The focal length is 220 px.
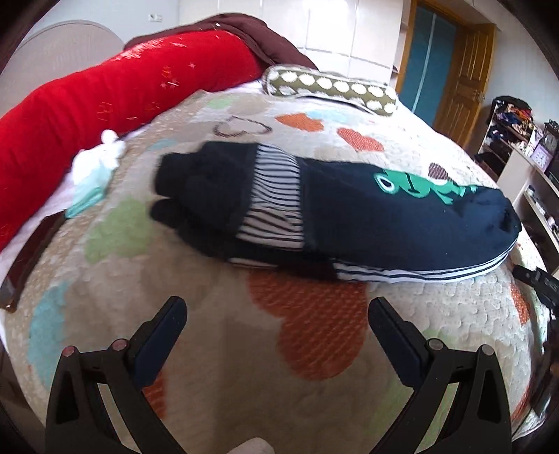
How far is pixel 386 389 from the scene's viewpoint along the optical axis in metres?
0.10

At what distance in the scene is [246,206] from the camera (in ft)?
0.48

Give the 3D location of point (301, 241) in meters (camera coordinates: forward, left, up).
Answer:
(0.137, -0.015, -0.004)

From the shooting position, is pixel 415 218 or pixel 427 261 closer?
pixel 427 261

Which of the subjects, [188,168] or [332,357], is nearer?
[332,357]

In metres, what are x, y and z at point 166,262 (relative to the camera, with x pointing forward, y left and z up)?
(0.147, 0.085, -0.021)

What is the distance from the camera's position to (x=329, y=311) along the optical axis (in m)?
0.13

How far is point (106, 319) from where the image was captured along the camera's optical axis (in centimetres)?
10.7

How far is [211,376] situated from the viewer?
0.10m

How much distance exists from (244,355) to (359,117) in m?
0.51

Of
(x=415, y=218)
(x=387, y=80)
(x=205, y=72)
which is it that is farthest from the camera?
(x=387, y=80)

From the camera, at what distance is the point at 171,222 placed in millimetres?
145

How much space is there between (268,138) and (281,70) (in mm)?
371

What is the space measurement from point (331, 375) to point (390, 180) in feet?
0.70

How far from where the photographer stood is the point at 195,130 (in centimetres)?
31.6

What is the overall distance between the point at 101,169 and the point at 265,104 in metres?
0.38

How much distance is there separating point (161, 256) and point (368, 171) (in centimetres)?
22.6

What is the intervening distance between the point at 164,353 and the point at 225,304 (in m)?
0.06

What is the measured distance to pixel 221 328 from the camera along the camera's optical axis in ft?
0.40

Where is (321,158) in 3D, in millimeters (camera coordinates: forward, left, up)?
(266, -58, 101)

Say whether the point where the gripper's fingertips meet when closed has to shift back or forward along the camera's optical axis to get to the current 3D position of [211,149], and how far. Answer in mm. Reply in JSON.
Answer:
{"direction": "forward", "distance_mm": 33}

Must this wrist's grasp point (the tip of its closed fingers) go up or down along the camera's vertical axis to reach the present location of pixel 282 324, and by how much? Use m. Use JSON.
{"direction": "down", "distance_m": 0.021}

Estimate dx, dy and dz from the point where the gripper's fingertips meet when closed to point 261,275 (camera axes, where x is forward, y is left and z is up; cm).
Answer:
(1.7, 1.1, 0.6)

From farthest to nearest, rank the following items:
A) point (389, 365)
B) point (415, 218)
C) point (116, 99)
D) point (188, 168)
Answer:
point (116, 99) → point (415, 218) → point (188, 168) → point (389, 365)

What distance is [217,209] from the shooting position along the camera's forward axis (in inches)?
5.44

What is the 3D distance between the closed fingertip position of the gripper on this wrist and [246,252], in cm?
3.1

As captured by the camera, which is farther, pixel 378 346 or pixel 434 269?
pixel 434 269
